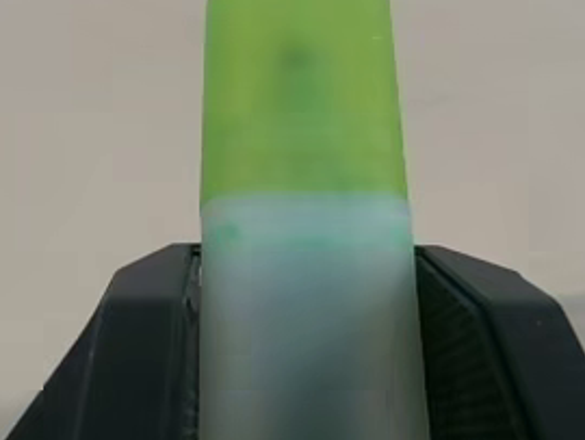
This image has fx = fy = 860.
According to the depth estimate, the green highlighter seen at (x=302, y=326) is nine centimetres from the camera.
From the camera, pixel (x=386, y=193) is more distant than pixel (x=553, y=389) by three centimetres.
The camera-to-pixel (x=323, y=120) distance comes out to ten centimetres.
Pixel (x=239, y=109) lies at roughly ten centimetres from the camera.
